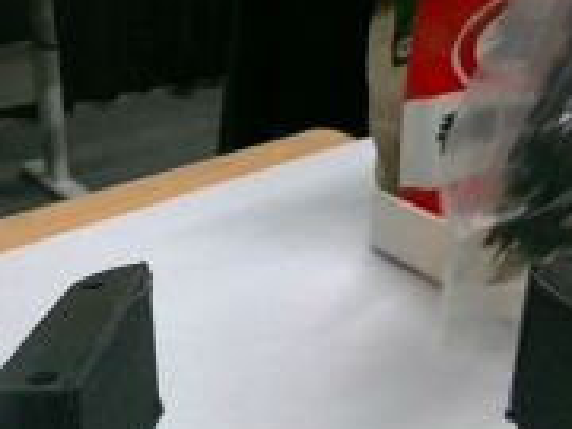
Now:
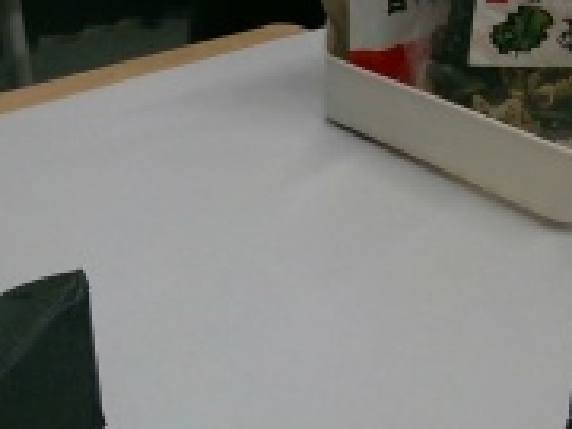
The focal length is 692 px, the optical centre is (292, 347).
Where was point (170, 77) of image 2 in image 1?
[213, 195]
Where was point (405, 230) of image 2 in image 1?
[456, 382]
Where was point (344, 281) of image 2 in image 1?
out of view
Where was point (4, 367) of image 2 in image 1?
on the gripper
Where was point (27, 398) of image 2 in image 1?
on the gripper
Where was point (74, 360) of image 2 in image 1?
on the gripper
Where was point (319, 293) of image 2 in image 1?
out of view
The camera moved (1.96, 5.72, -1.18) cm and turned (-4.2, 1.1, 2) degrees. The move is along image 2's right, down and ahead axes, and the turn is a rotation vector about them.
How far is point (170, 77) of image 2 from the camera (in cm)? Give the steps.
Match in image 1: (213, 195)
Lens distortion: small
With the camera's turn undone = (213, 195) rotated by (4.2, -1.1, -2) degrees = (192, 144)
Disparity in y = 144 − 77 = 67 px
Pixels from centre = 144 − 347 = -203 px
Depth = (focal length × move down − pixels from centre × move ahead) ÷ disparity = (692 × 5.72 − (-203) × (-1.18)) ÷ 67 = (3958.24 − 239.54) ÷ 67 = 3718.7 ÷ 67 = 55.5 cm
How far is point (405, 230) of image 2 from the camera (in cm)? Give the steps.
Match in image 1: (456, 382)
Lens distortion: small
With the camera's turn undone = (456, 382) rotated by (4.2, -1.1, -2) degrees = (442, 326)
Disparity in y = 326 − 230 = 96 px
Pixels from centre = 326 − 347 = -21 px
Depth = (focal length × move down − pixels from centre × move ahead) ÷ disparity = (692 × 5.72 − (-21) × (-1.18)) ÷ 96 = (3958.24 − 24.78) ÷ 96 = 3933.46 ÷ 96 = 41.0 cm
